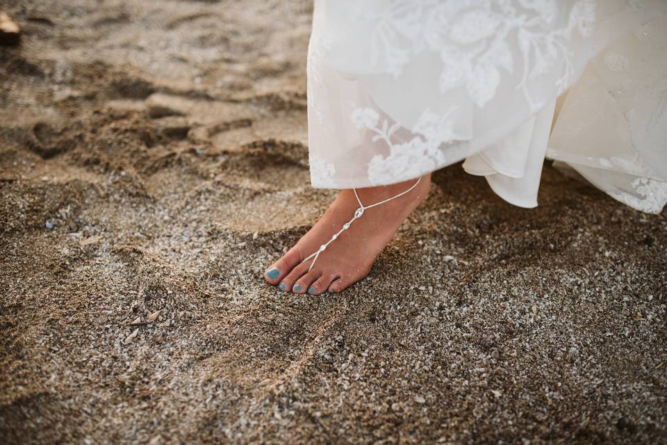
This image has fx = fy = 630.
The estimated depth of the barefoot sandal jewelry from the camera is 67.2 cm.
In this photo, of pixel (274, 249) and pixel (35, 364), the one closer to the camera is pixel (35, 364).
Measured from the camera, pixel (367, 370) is 58.8 cm away.
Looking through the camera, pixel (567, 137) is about 69.3 cm away.
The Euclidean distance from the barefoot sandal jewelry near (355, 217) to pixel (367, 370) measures 16.7 cm.
